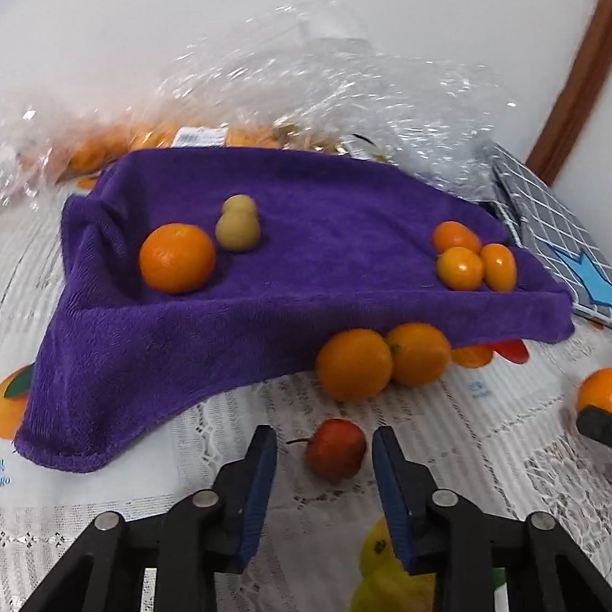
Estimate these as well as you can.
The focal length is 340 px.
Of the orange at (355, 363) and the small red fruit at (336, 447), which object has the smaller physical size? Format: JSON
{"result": "small red fruit"}

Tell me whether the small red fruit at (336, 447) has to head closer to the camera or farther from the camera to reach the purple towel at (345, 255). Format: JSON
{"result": "farther"}

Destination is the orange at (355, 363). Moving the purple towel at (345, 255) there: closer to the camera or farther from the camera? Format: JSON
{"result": "closer"}

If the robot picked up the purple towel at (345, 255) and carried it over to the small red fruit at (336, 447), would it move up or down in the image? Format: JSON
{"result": "down"}

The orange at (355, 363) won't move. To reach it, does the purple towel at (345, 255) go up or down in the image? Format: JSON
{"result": "down"}

